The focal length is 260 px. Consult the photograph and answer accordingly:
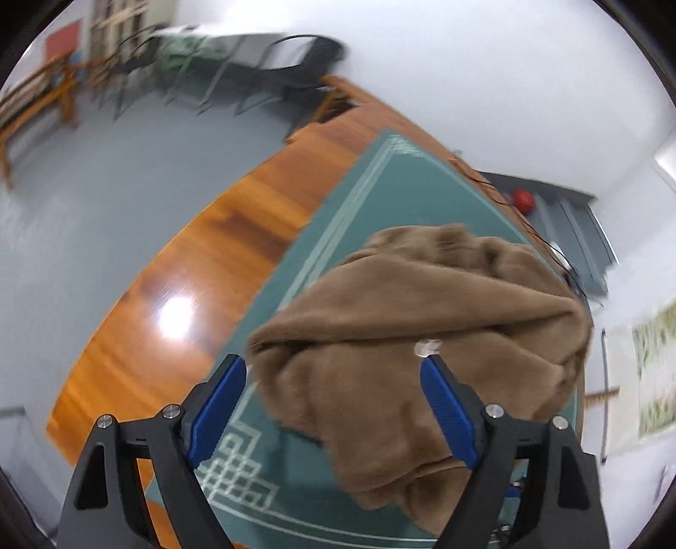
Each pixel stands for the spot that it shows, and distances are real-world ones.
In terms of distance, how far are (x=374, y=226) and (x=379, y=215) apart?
1.12 inches

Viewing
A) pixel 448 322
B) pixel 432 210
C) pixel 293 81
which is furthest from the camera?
pixel 293 81

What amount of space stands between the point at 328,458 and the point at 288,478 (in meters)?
0.042

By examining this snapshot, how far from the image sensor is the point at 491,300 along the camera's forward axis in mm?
177

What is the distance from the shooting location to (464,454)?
0.201 feet

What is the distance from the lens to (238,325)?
0.235 metres

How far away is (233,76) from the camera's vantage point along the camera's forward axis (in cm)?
161.4

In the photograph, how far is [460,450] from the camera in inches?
2.55

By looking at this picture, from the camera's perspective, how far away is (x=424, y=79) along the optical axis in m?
1.306

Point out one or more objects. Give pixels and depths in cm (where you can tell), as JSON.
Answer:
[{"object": "brown fleece garment", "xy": [420, 333]}, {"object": "wooden table", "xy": [203, 270], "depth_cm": 24.9}, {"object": "green mat", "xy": [372, 199], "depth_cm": 38.7}]

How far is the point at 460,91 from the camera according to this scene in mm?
1269

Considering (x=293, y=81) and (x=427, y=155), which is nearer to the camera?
(x=427, y=155)

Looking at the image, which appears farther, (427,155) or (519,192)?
(519,192)

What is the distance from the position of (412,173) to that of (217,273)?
42.3 cm

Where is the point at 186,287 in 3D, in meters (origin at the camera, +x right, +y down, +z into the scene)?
(-0.150, -0.001, 0.236)

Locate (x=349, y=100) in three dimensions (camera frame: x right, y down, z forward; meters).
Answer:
(0.118, -1.340, 1.499)

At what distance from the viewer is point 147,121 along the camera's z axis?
1.270 metres

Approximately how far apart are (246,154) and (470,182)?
4.514 feet
